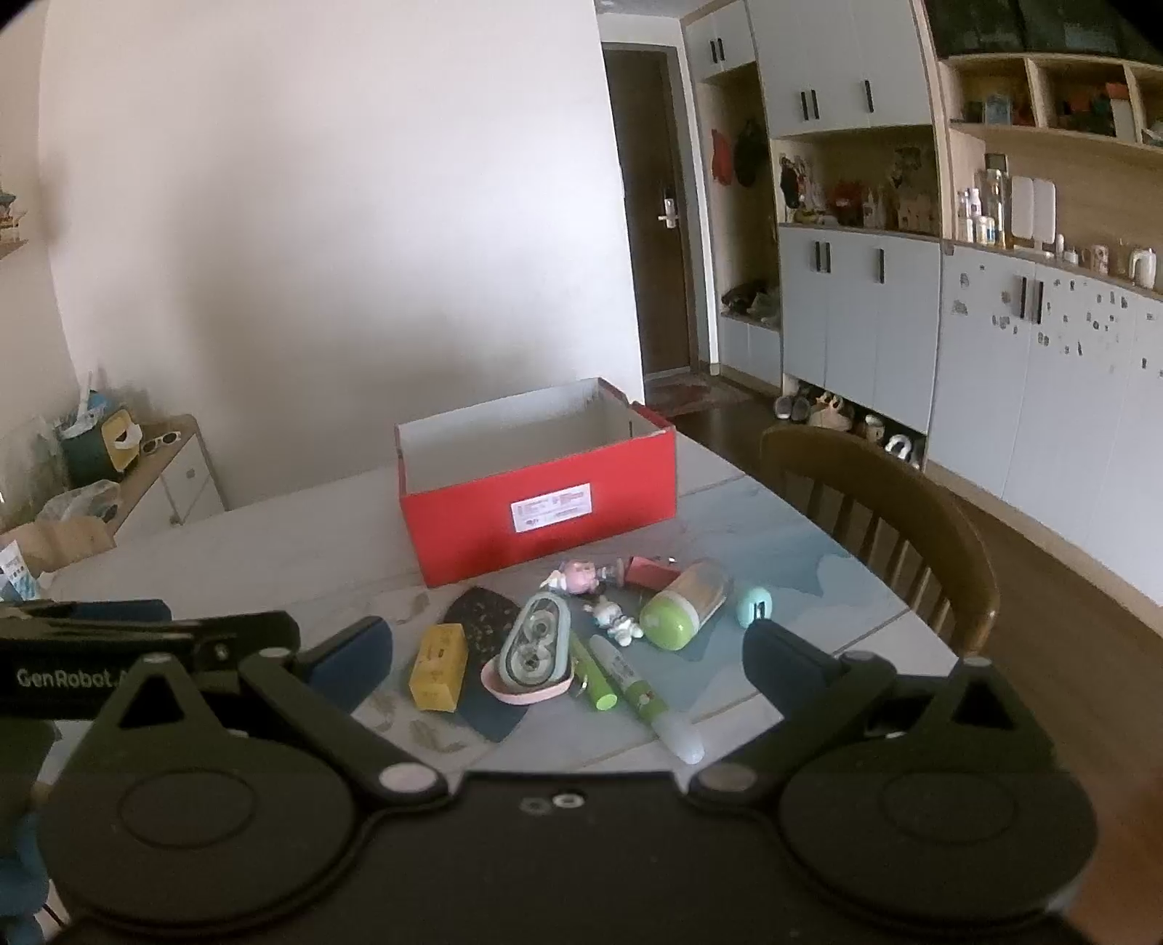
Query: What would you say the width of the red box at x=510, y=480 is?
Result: 27.8 cm
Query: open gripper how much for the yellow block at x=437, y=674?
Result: 3.9 cm
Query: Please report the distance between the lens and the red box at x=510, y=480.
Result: 50.6 cm
